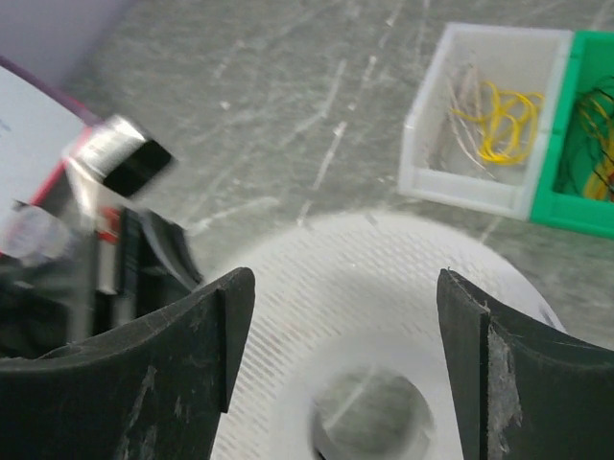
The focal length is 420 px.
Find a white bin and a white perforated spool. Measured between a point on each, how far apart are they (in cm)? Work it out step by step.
White bin: at (518, 57), depth: about 41.9 cm
White perforated spool: at (345, 270), depth: about 18.7 cm
Gap across the image: about 25.4 cm
Depth gap = 41.9 - 18.7 = 23.2 cm
Total distance = sqrt(gap across the image^2 + depth gap^2) = sqrt(25.4^2 + 23.2^2) = 34.4 cm
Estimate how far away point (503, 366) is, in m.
0.081
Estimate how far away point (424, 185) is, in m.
0.388
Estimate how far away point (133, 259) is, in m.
0.238
